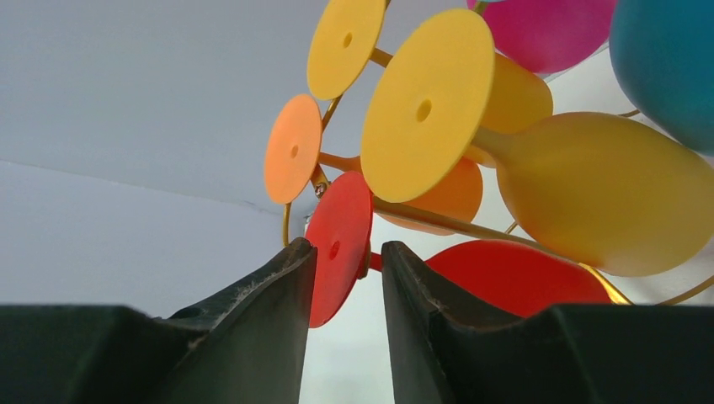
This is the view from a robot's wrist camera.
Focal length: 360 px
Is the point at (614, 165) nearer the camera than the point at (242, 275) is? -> yes
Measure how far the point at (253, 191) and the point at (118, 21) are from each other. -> The direct distance between the point at (253, 191) and the point at (118, 21) works out to 54.4 cm.
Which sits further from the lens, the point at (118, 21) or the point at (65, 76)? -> Of the point at (65, 76) and the point at (118, 21), the one with the larger depth is the point at (65, 76).
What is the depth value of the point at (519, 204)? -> Looking through the camera, the point at (519, 204) is about 17.5 cm away.
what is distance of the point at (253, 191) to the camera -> Judging by eye, the point at (253, 191) is 96.4 cm from the camera.
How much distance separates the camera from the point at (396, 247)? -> Looking through the camera, the point at (396, 247) is about 12.5 cm away.
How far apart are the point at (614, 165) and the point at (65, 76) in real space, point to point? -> The direct distance between the point at (614, 165) and the point at (65, 76) works out to 72.1 cm.
